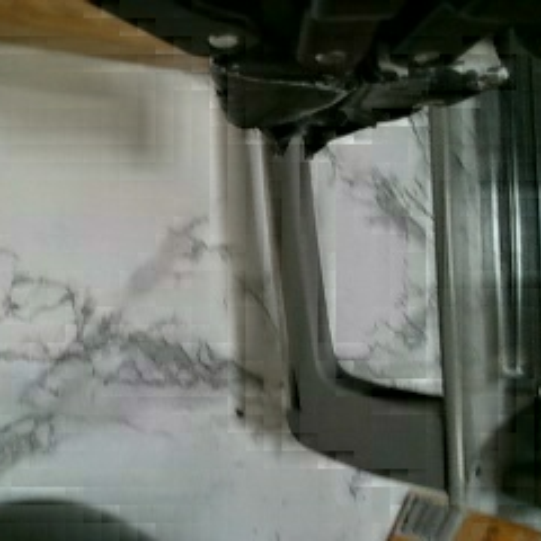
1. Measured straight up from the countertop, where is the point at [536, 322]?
About 3.0 cm
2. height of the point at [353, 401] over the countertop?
About 5.3 cm
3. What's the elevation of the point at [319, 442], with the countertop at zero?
About 4.2 cm
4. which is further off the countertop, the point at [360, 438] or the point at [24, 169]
The point at [360, 438]
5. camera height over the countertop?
About 20.8 cm
